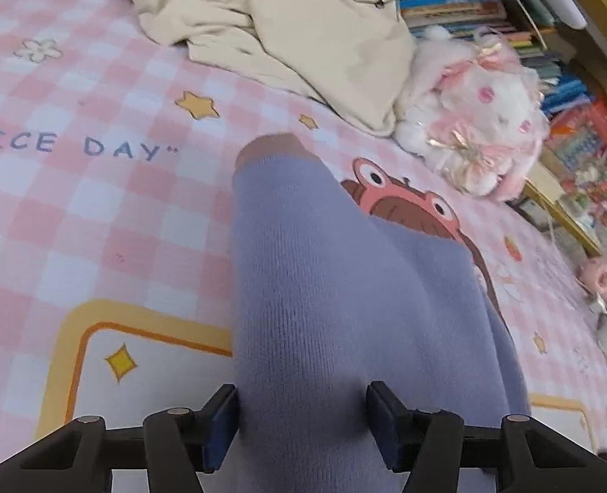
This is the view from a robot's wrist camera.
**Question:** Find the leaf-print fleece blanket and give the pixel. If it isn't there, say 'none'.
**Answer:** none

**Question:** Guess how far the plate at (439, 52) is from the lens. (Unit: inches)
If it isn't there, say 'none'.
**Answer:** none

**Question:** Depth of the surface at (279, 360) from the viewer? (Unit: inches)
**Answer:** About 5 inches from the camera.

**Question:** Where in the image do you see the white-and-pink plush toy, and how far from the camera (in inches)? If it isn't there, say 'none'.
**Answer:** (479, 135), 16 inches

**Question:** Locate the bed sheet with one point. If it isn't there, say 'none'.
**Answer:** (29, 245)

